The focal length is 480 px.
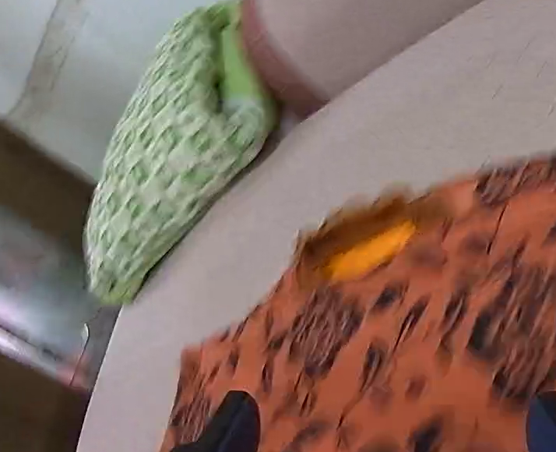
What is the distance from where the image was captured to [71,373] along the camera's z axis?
1286 millimetres

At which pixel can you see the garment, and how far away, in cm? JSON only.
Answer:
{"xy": [497, 364], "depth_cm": 20.5}

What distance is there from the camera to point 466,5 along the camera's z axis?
1.798 ft

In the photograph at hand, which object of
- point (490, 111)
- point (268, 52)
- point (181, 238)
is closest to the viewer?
point (490, 111)

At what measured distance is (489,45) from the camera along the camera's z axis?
43.4 centimetres

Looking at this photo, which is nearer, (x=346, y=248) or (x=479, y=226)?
(x=479, y=226)

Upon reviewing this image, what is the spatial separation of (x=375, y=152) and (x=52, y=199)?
126.2cm

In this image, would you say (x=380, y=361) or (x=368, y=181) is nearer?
(x=380, y=361)

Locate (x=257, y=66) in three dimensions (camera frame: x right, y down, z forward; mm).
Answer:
(-42, -263, 771)

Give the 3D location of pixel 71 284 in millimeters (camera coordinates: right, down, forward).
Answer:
(-652, 166, 1393)

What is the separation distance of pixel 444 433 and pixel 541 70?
304 mm

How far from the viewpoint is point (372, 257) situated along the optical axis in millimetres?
354

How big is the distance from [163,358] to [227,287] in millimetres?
168

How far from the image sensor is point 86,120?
1402 millimetres

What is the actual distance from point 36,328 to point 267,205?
1.014 meters

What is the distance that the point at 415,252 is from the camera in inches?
12.12

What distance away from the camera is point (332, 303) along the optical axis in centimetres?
35.0

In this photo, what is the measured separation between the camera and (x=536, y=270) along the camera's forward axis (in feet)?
0.721
